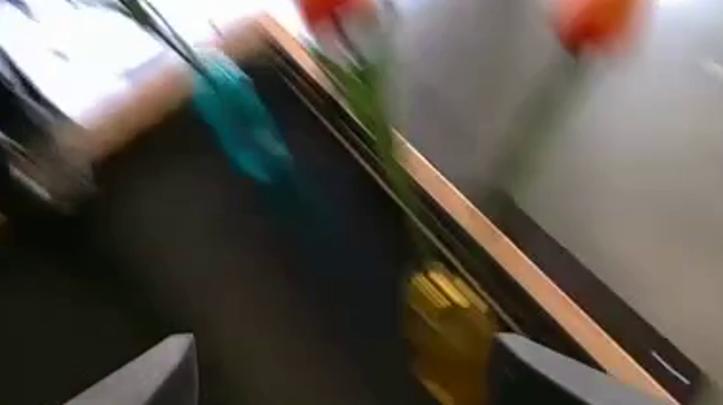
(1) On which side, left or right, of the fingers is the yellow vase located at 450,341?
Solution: right
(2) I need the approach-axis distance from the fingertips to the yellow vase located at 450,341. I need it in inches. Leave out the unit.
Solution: 10.0
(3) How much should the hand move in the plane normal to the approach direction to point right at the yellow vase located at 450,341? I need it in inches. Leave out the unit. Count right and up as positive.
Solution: (3.4, -5.3)
